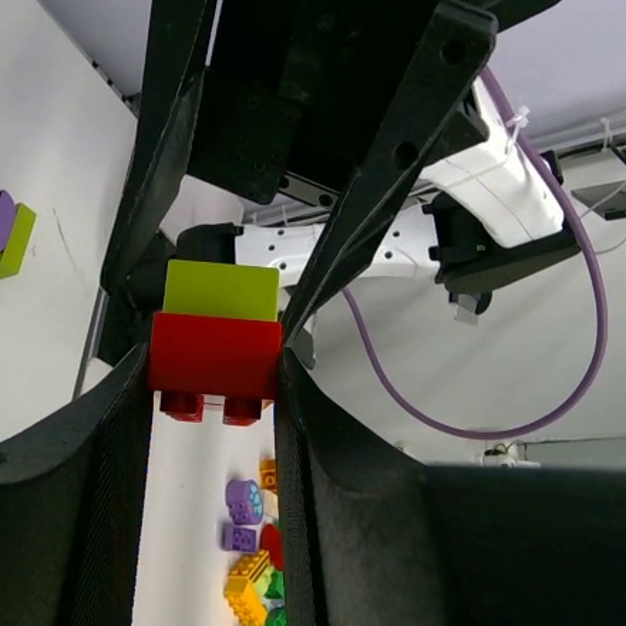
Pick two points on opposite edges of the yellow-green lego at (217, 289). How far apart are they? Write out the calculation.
Physical size: about 3.1 cm
Edges: (166, 285), (278, 295)
Size in pixels = sqrt((278 - 166)^2 + (295 - 285)^2) = 112 px
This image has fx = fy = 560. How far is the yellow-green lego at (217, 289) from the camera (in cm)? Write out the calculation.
Depth = focal length * physical size / size in pixels = 560 * 3.1 / 112 = 15.5 cm
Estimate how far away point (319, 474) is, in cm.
7.0
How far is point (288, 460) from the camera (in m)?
0.104
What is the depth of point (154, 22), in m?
0.178
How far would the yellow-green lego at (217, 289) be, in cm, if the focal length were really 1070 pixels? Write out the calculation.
Depth = focal length * physical size / size in pixels = 1070 * 3.1 / 112 = 29.6 cm
